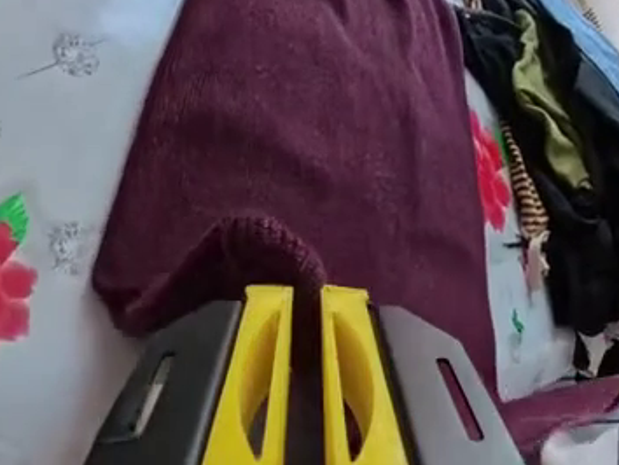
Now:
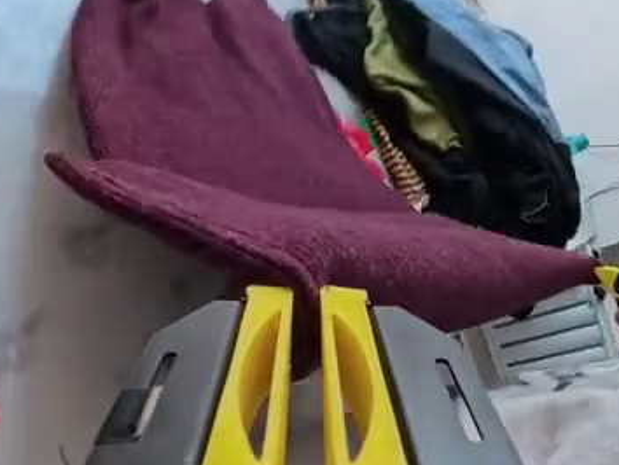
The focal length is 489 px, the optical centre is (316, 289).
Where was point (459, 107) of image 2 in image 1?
[596, 148]
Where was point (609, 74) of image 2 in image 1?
out of view
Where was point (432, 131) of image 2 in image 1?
[566, 166]
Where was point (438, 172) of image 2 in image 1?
[564, 209]
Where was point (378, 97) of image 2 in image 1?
[519, 114]
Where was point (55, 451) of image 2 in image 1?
[82, 386]
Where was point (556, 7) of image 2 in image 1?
out of view
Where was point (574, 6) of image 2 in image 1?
out of view
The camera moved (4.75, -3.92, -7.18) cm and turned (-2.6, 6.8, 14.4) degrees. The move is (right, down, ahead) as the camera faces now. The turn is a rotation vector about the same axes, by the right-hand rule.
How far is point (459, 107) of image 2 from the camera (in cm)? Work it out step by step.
Match in image 1: (596, 148)
Lens distortion: too large to triangulate
Estimated depth ≈ 81.3 cm
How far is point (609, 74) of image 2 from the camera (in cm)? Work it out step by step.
Match in image 1: out of view, so can't triangulate
Estimated depth ≈ 171.9 cm
